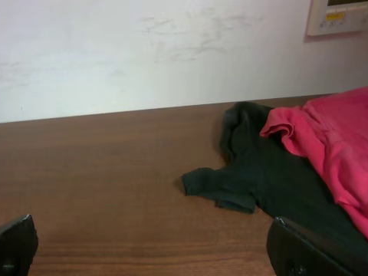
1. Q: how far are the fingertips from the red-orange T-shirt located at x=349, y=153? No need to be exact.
It's 0.38 m.
